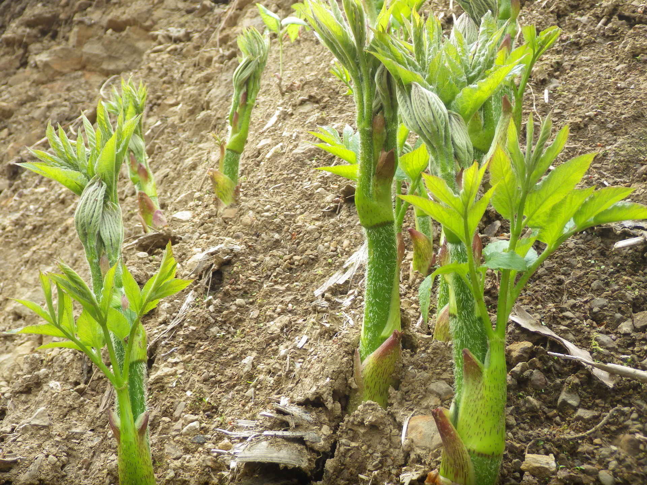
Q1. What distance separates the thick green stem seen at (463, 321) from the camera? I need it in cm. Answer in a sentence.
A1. The thick green stem seen at (463, 321) is at a depth of 47.5 cm.

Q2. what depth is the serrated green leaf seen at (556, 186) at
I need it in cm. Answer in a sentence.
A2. The estimated depth of the serrated green leaf seen at (556, 186) from the camera is 44.0 cm.

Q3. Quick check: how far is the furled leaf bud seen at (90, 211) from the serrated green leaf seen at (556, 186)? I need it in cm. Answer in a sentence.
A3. The distance of the furled leaf bud seen at (90, 211) from the serrated green leaf seen at (556, 186) is about 35.5 cm.

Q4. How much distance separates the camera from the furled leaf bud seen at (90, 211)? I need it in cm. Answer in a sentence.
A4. The range from the camera to the furled leaf bud seen at (90, 211) is 55.8 cm.

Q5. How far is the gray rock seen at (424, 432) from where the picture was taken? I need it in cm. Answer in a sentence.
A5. The gray rock seen at (424, 432) appears at a camera distance of 50.6 cm.

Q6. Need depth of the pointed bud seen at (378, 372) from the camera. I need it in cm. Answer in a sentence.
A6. The range from the camera to the pointed bud seen at (378, 372) is 53.1 cm.

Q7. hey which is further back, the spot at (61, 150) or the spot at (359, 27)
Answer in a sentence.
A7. Checking the spot at (61, 150) against the spot at (359, 27), the farther from the camera turns out to be the spot at (61, 150).

